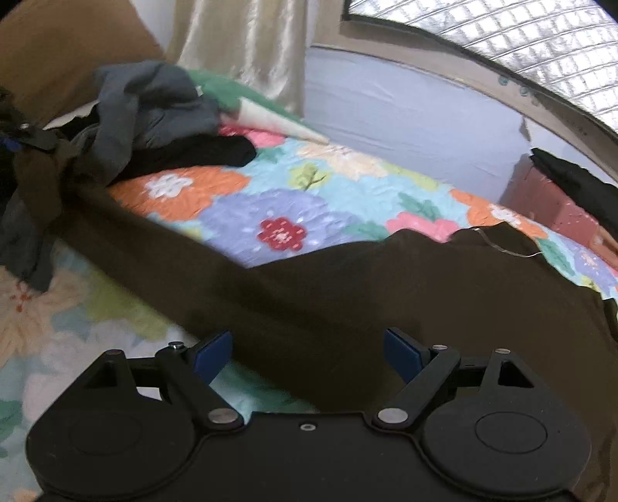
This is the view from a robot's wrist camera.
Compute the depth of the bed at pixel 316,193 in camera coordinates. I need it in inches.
13.3
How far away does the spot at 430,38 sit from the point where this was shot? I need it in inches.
19.7
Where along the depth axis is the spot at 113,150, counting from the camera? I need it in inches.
10.2
